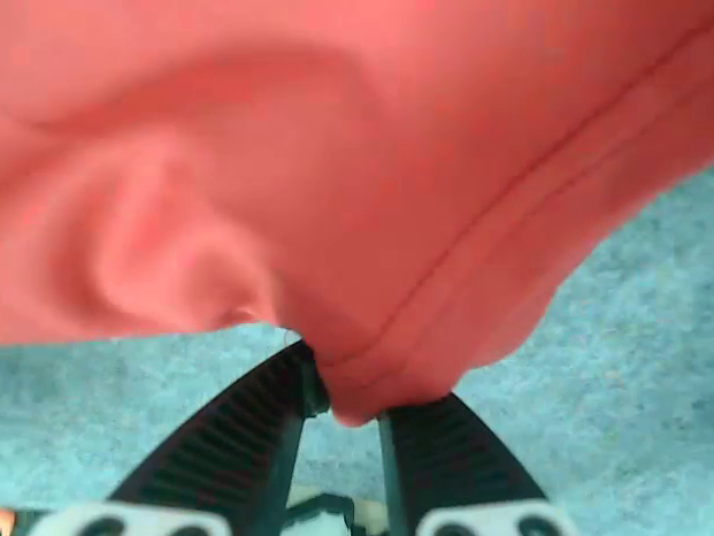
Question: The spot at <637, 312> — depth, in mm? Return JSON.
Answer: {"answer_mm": 150}

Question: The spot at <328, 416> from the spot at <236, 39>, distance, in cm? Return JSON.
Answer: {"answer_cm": 13.0}

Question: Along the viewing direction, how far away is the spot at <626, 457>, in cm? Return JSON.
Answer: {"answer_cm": 19.7}

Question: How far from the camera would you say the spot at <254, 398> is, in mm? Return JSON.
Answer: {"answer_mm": 107}

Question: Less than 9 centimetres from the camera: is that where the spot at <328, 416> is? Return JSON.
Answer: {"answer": false}

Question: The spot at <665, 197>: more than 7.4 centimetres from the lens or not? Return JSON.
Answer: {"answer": true}

